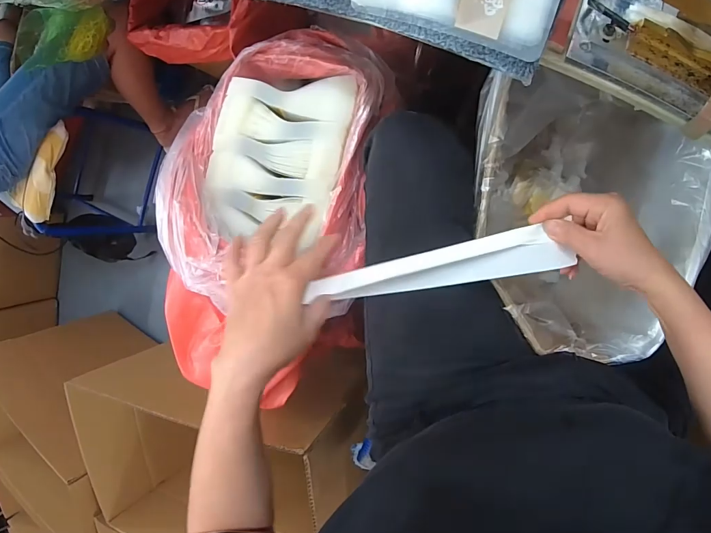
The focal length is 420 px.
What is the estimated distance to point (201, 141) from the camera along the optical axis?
0.52 meters

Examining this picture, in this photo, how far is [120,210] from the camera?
51.14 inches

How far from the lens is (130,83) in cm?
83.9

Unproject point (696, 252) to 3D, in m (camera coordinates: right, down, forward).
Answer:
(0.369, -0.013, 0.348)

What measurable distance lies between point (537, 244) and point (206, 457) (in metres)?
0.35

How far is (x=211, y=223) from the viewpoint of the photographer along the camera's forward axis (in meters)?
0.48

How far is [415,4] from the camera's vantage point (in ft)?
1.04

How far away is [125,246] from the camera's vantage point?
3.812ft

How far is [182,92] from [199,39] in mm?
608

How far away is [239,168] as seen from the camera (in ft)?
1.68

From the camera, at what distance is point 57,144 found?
0.76m

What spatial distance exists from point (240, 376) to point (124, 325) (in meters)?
1.29

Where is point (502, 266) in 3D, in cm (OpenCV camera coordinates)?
(13.2, 0.1, 36.4)

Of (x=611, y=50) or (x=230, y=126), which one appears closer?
(x=611, y=50)

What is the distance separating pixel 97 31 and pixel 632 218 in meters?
0.80

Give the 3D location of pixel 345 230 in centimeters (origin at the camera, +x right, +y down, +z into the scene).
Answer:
(-1.2, -4.5, 53.1)

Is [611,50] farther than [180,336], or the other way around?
[180,336]

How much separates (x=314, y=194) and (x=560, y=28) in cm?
32.9

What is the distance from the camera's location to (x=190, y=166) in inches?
19.73

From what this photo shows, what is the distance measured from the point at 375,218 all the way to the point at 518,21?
238 millimetres
